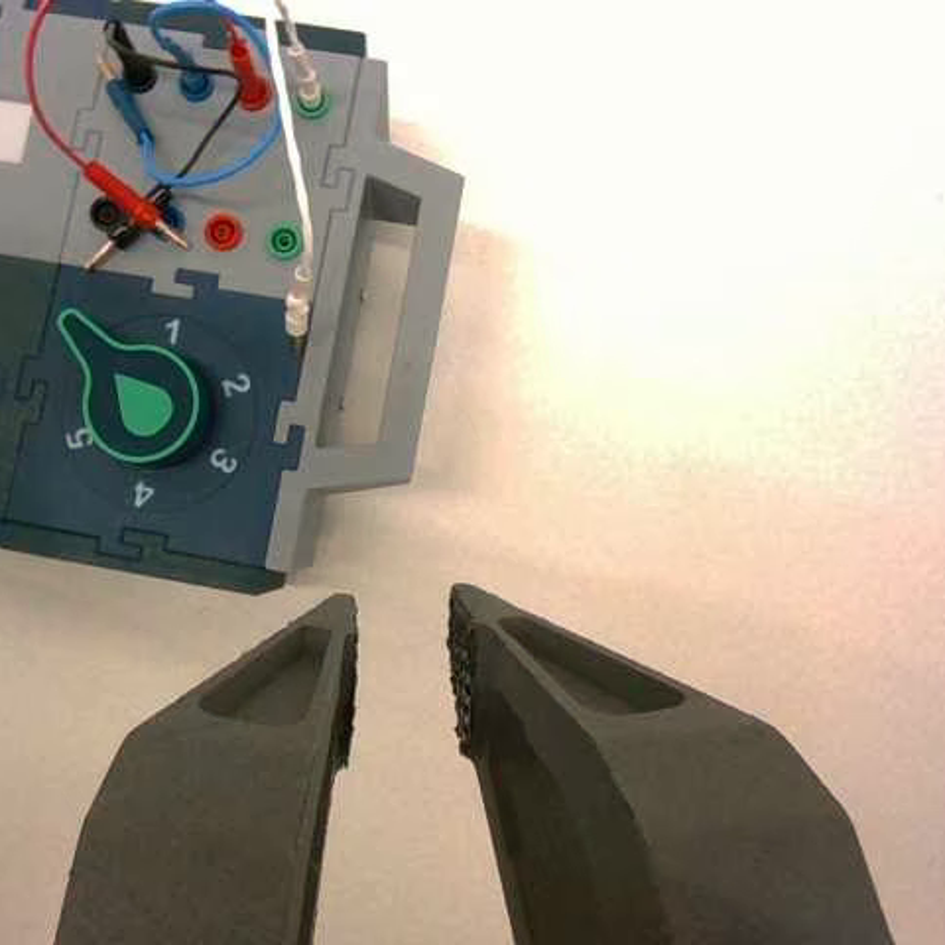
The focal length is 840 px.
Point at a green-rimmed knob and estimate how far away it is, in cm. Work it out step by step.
Location: (142, 388)
Endpoints: (80, 396), (189, 367)
Apparent span = sqrt((189 - 80)^2 + (396 - 367)^2) = 113 px
Actual span ≈ 4.1 cm
Distance from the camera = focal length * actual span / apparent span = 840 * 4.1 / 113 = 30.5 cm
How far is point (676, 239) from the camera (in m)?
0.397
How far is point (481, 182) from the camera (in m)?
0.406
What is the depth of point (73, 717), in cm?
38.0
